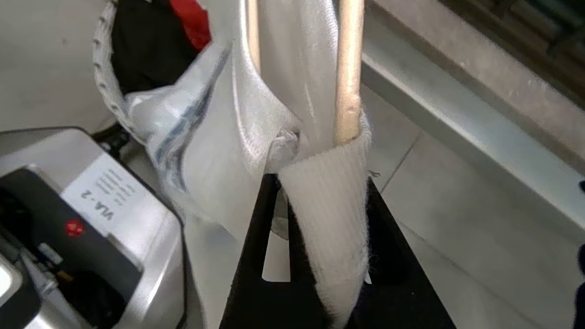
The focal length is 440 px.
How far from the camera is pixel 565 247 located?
1064 mm

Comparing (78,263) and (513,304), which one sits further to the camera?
(513,304)

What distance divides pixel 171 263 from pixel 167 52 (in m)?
0.33

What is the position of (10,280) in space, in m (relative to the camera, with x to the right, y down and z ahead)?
(-0.216, 0.089, 0.328)

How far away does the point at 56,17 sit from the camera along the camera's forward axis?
1.00m

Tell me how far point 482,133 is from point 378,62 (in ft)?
0.95

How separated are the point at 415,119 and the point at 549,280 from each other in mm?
479

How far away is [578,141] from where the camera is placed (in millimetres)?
918

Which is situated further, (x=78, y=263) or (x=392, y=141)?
(x=392, y=141)

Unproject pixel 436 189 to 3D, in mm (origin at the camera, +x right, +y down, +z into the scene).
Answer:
(342, 58, 1068)

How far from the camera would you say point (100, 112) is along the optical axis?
3.110 feet

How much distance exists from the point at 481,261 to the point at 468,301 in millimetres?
98

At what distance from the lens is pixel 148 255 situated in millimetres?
685

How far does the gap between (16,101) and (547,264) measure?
4.086ft

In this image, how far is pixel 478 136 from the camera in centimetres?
105.0

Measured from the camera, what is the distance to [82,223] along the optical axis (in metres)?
0.65

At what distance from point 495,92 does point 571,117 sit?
0.536ft

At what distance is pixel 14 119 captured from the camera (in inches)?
35.90

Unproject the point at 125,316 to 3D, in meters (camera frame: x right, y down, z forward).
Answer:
(-0.237, 0.216, 0.618)

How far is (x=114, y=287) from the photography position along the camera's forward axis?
2.096ft

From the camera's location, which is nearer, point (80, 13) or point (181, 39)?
point (181, 39)
